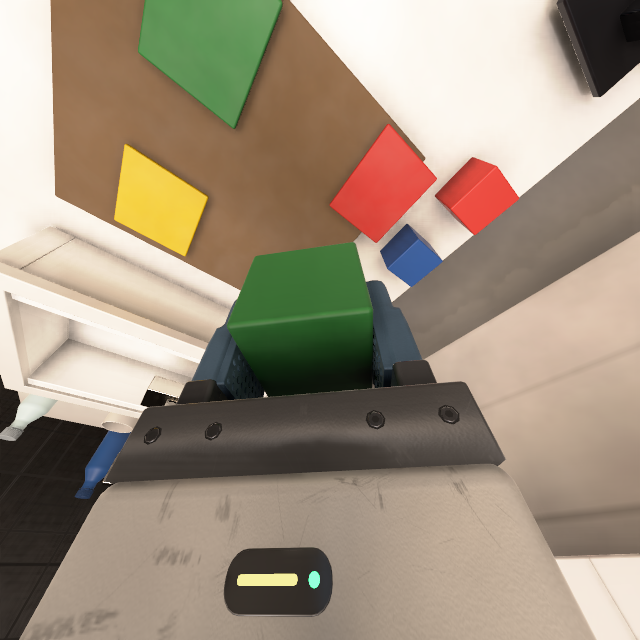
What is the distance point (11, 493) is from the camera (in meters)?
1.080

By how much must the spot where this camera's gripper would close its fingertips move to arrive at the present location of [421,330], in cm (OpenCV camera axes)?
(28.7, 3.2, 52.2)

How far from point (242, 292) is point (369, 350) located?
0.195 ft

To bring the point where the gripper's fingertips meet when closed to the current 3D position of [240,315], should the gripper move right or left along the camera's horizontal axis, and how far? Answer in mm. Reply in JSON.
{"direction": "left", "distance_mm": 26}

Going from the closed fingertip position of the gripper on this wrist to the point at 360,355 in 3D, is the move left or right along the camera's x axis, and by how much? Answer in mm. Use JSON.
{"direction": "right", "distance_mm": 21}

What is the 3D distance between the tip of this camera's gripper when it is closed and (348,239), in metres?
0.235

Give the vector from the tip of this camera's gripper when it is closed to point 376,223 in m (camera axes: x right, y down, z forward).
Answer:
(0.079, -0.125, 0.180)

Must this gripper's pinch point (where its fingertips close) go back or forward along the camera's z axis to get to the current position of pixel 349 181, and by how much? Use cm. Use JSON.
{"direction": "forward", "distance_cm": 14.6}

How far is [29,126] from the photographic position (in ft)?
0.869

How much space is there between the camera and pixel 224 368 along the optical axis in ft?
0.289

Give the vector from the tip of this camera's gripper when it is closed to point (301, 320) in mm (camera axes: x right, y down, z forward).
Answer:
(-3, 3, -46)

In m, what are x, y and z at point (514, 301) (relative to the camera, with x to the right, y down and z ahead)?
(0.404, -0.038, 0.488)

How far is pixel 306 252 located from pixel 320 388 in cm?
6.9

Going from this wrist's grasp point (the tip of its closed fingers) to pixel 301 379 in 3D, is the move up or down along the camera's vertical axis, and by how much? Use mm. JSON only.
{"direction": "down", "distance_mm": 30}

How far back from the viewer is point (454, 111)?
25.9cm

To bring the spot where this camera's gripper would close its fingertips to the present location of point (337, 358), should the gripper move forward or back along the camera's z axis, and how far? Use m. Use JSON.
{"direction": "back", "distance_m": 0.031}

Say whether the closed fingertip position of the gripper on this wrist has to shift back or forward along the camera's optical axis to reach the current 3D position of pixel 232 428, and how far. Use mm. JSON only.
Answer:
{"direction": "back", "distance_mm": 68}

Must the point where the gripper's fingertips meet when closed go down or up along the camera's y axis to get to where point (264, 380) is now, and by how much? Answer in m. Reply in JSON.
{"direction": "down", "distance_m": 0.031}

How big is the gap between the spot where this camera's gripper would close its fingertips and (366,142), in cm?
23.6

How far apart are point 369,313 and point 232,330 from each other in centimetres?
5.1
